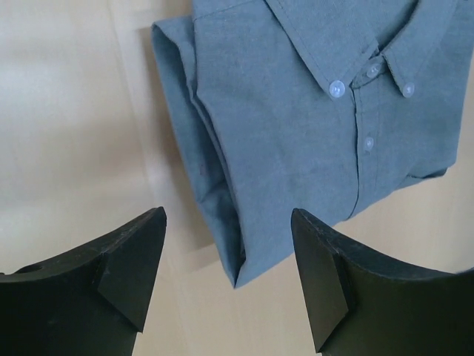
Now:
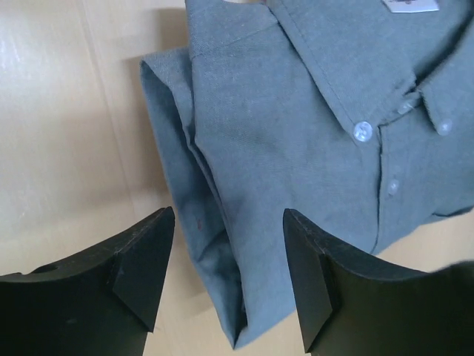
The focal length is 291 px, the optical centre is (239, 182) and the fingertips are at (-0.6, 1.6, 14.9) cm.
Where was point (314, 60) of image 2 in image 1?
[293, 28]
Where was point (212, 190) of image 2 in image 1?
[212, 138]
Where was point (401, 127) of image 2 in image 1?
[371, 90]
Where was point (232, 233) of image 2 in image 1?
[231, 182]
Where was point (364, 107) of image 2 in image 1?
[337, 68]
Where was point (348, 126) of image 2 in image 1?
[324, 84]
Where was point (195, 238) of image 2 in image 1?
[199, 182]
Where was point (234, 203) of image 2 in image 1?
[231, 152]
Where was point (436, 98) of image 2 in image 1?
[398, 62]
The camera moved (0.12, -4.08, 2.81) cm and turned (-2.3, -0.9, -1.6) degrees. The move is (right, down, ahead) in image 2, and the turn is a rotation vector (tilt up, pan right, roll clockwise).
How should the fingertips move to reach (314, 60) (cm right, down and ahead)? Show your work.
In image 1: (293, 28)
Lens distortion: small
Corrected for the turn = (293, 28) rotated by (2.3, 0.9, 1.6) degrees = (304, 14)
Shift in y = 14 − 60 = -46 px
Pixels from centre = 14 − 182 = -168 px
Depth = (focal length × move down − pixels from centre × move ahead) / shift = (291 × (-4.08) − (-168) × 2.81) / (-46) = (-1187.28 − (-472.08)) / (-46) = -715.2 / (-46) = 15.5 cm
Right of the camera = (x − centre x) × depth / focal length = (314 − 239) × 15.5 / 291 = 4.0 cm
Down from the camera = (y − centre y) × depth / focal length = (60 − 182) × 15.5 / 291 = -6.5 cm
From the fingertips = (right, down, depth) − fingertips = (4.0, -6.5, 15.5) − (-0.6, 1.6, 14.9) = (4.6, -8.1, 0.6) cm
Is that point where the fingertips would close? no
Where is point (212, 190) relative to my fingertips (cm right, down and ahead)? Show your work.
In image 1: (212, 138)
Lens distortion: small
Corrected for the turn = (212, 138) rotated by (2.3, 0.9, 1.6) degrees = (218, 125)
Shift in y = 125 − 190 = -65 px
Pixels from centre = 125 − 182 = -57 px
Depth = (focal length × move down − pixels from centre × move ahead) / shift = (291 × (-4.08) − (-57) × 2.81) / (-65) = (-1187.28 − (-160.17)) / (-65) = -1027.11 / (-65) = 15.8 cm
Right of the camera = (x − centre x) × depth / focal length = (212 − 239) × 15.8 / 291 = -1.5 cm
Down from the camera = (y − centre y) × depth / focal length = (190 − 182) × 15.8 / 291 = 0.4 cm
From the fingertips = (right, down, depth) − fingertips = (-1.5, 0.4, 15.8) − (-0.6, 1.6, 14.9) = (-0.9, -1.2, 0.9) cm
Is that point where the fingertips would close? maybe
